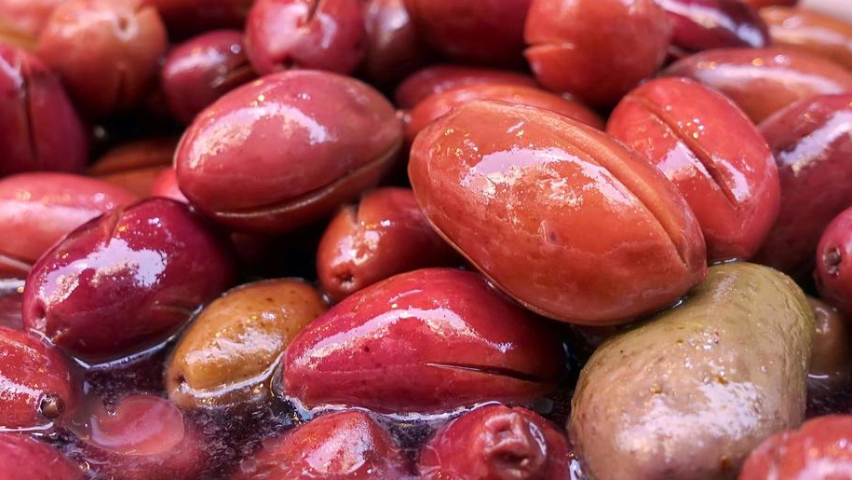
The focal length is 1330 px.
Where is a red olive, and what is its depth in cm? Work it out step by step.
Position in the image: (557, 213)
Opposite edges: (416, 139), (696, 282)
Size in the image = sqrt((696 - 416)^2 + (282 - 139)^2) = 314 px
Actual size ≈ 3.1 cm
Depth = focal length * actual size / size in the image = 1330 * 3.1 / 314 = 13.1 cm
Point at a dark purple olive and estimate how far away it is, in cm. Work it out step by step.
Position in the image: (421, 349)
Opposite edges: (283, 357), (558, 339)
Size in the image = sqrt((558 - 283)^2 + (357 - 339)^2) = 276 px
Actual size ≈ 2.8 cm
Depth = focal length * actual size / size in the image = 1330 * 2.8 / 276 = 13.5 cm
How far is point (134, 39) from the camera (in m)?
0.173
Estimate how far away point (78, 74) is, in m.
0.174
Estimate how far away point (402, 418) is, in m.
0.137
